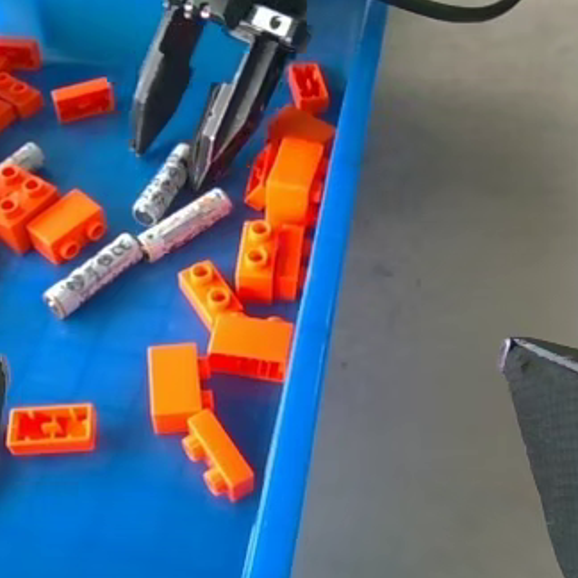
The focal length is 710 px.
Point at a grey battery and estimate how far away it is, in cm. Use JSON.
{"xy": [118, 254], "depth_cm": 29.1}
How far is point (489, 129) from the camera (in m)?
0.347
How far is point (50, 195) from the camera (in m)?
0.305
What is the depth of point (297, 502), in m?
0.188
